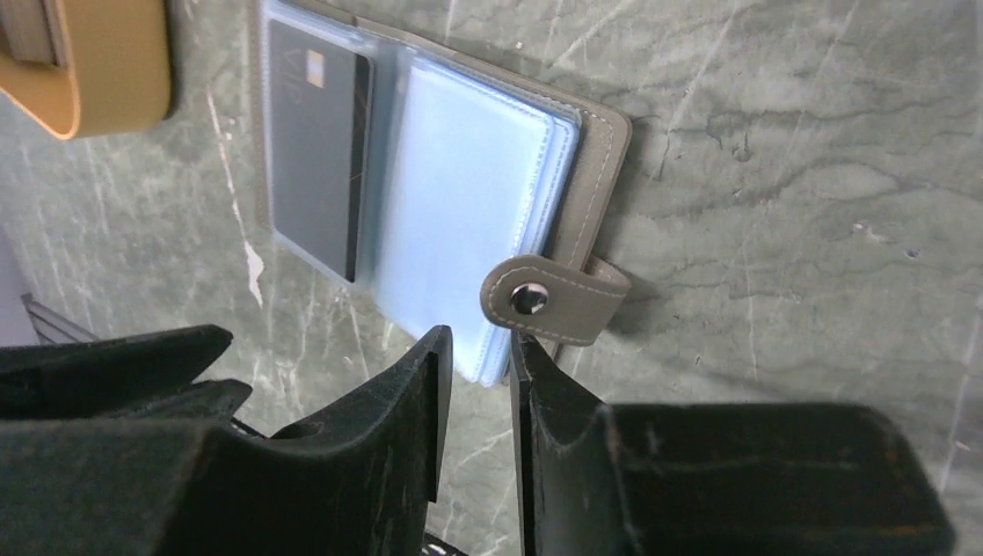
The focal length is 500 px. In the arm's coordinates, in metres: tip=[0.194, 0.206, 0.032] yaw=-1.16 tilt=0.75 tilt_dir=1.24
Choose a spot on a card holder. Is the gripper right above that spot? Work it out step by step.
Card holder: at (496, 155)
Going straight down, the gripper lands at: (529, 306)
Offset right in the image ≈ -0.005 m
Offset up in the image ≈ 0.050 m
Image right, in the arm's axes = (cos(yaw), sin(yaw)) = (cos(-1.16), sin(-1.16)) = (0.399, -0.917)
Image up, in the arm's axes = (-sin(yaw), cos(yaw)) = (0.917, 0.399)
Move = offset right · image right + offset up · image up = -0.005 · (0.399, -0.917) + 0.050 · (0.917, 0.399) = (0.044, 0.025) m
New position = tip + move = (0.194, 0.206) + (0.044, 0.025) = (0.238, 0.231) m
Length of the move = √(0.044² + 0.025²) = 0.051 m
Lined up (within 0.02 m)? 0.051 ≥ 0.02, so no
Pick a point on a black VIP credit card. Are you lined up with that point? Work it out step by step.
Black VIP credit card: at (319, 74)
Going straight down, the gripper lands at: (529, 306)
Offset right in the image ≈ -0.076 m
Offset up in the image ≈ 0.073 m
Image right, in the arm's axes = (cos(yaw), sin(yaw)) = (cos(-1.16), sin(-1.16)) = (0.399, -0.917)
Image up, in the arm's axes = (-sin(yaw), cos(yaw)) = (0.917, 0.399)
Move = offset right · image right + offset up · image up = -0.076 · (0.399, -0.917) + 0.073 · (0.917, 0.399) = (0.037, 0.099) m
New position = tip + move = (0.194, 0.206) + (0.037, 0.099) = (0.231, 0.305) m
Length of the move = √(0.037² + 0.099²) = 0.106 m
Lined up (within 0.02 m)? 0.106 ≥ 0.02, so no
